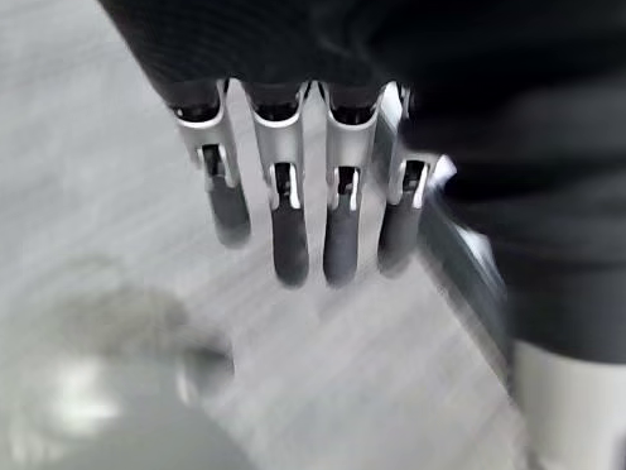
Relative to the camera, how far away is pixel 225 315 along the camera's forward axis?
1.973 feet

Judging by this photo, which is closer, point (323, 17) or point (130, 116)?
point (323, 17)

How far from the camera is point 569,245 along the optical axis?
0.07 metres

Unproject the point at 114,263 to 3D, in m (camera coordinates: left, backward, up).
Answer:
(0.287, -0.572, -0.041)

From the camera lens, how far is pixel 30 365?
50.5cm

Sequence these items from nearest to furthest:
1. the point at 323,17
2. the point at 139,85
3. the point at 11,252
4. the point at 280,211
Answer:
the point at 323,17, the point at 280,211, the point at 11,252, the point at 139,85

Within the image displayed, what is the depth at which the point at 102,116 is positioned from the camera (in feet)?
2.07

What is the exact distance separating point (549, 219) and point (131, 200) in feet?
2.07

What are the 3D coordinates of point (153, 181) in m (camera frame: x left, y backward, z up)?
(0.252, -0.627, 0.084)

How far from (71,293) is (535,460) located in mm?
586

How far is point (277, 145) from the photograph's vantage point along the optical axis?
0.13m

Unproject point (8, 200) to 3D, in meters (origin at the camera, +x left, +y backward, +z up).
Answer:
(0.423, -0.553, 0.048)

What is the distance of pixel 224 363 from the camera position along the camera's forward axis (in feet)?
1.90

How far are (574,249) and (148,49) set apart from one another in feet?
0.29

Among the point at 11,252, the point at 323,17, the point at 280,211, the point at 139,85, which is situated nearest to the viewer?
the point at 323,17

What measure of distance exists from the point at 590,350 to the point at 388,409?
2.083 feet

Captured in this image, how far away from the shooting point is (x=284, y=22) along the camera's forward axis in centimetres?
6.9

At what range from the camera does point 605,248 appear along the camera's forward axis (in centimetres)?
6.4

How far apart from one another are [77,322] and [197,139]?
0.52m

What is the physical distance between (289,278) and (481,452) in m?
0.71

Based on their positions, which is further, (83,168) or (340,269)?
(83,168)

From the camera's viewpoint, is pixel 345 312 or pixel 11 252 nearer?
pixel 11 252

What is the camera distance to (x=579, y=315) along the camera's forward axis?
0.08 metres
